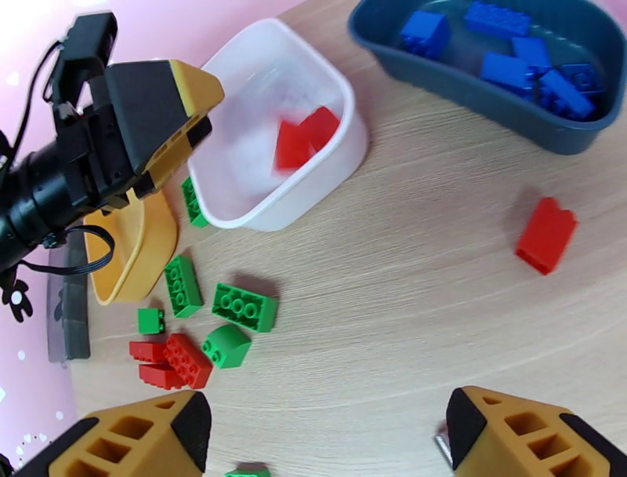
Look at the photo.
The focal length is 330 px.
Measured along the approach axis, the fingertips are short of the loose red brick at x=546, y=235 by 4 inches.
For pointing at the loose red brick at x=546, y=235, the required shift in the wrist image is up.
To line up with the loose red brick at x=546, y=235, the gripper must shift right.
